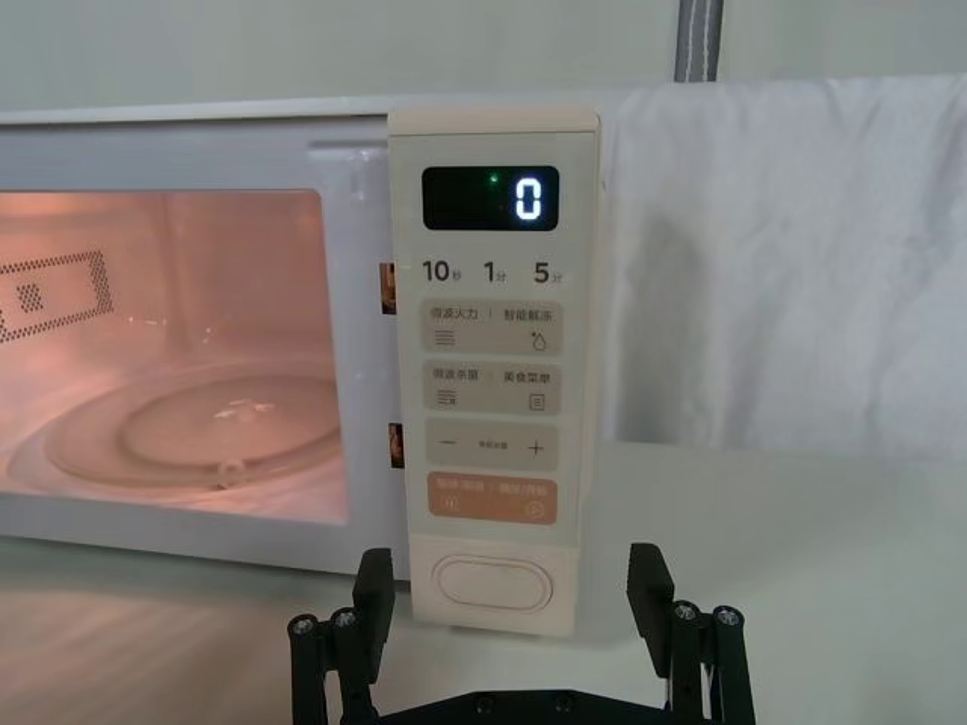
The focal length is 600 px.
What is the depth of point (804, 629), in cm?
31.3
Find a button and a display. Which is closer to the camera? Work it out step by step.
Button: pixel (491, 580), depth ≈ 28.3 cm
Display: pixel (491, 200), depth ≈ 22.7 cm
Depths: 22.7 < 28.3
Closer: display
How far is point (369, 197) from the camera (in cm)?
23.5
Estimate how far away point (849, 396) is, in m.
0.548
